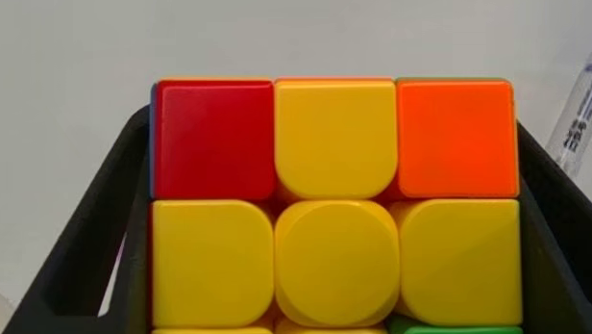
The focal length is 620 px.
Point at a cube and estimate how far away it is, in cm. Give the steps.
Pixel: (336, 265)
Endpoints: (336, 200), (336, 327)
Size in pixels = 327 − 200 = 127 px
Real size ≈ 1.9 cm
Depth = focal length × real size / size in pixels = 620 × 1.9 / 127 = 9.3 cm
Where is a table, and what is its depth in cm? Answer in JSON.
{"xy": [37, 33], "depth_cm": 32.4}
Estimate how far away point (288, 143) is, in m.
0.099
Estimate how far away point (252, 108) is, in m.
0.100
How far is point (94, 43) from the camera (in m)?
0.322
